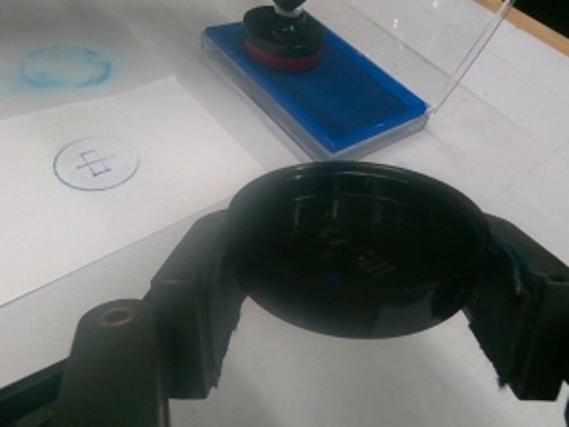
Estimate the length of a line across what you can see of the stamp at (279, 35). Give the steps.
True span: about 5.0 cm
Endpoints: (244, 35), (324, 35)
Span in the image = 324 - 244 = 80 px
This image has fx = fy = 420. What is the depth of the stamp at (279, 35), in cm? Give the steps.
Distance from the camera = focal length * true span / span in the image = 420 * 5.0 / 80 = 26.2 cm
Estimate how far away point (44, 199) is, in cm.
18.7
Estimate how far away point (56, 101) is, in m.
0.23
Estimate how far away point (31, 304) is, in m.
0.16
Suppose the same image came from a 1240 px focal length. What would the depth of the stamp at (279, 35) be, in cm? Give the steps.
Distance from the camera = focal length * true span / span in the image = 1240 * 5.0 / 80 = 77.5 cm
